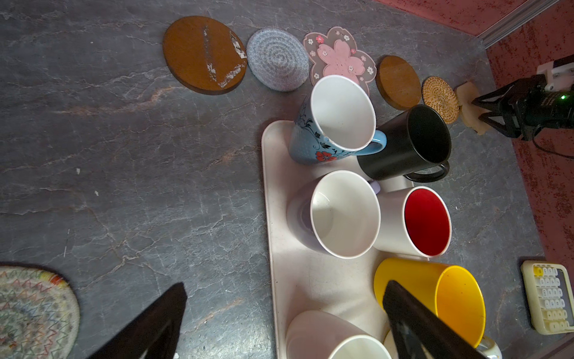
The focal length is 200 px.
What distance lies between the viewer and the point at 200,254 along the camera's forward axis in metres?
0.238

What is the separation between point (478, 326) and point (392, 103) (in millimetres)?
338

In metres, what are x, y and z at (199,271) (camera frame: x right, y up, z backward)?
(-0.099, -0.102, -0.234)

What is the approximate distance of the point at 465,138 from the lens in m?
0.459

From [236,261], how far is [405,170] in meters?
0.257

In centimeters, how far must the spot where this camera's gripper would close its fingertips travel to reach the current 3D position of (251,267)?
17.3

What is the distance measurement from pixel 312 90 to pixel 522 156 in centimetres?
72.1

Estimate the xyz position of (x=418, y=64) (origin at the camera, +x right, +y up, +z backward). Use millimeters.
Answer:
(303, 240, -455)

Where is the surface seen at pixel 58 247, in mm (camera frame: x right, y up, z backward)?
(-224, -64, -198)

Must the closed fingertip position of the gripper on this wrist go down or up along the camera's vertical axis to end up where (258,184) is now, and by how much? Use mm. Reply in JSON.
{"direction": "up", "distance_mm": 42}

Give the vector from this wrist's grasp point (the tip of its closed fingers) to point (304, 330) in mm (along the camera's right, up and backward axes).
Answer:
(21, -102, -121)

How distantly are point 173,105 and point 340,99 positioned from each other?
21.3 centimetres

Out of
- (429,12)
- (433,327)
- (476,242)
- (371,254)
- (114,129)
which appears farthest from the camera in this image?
(429,12)

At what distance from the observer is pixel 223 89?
0.912 ft

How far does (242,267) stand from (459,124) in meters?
0.547

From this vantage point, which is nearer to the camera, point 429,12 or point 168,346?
point 168,346

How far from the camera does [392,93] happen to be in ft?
1.282

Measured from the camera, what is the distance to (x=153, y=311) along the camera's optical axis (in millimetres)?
76

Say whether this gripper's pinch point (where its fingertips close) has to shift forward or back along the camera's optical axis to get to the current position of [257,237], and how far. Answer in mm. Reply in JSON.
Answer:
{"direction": "forward", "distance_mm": 168}

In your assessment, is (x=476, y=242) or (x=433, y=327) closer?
(x=433, y=327)

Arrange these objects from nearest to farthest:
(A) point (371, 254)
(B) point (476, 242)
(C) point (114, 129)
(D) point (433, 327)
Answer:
(D) point (433, 327) < (C) point (114, 129) < (A) point (371, 254) < (B) point (476, 242)

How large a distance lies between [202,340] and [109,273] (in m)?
0.118

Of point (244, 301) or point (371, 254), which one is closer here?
point (244, 301)

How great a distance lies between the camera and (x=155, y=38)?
273 millimetres

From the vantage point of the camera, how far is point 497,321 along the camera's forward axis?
0.378 meters

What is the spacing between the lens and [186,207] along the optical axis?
0.798ft

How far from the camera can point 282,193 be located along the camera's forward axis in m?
0.283
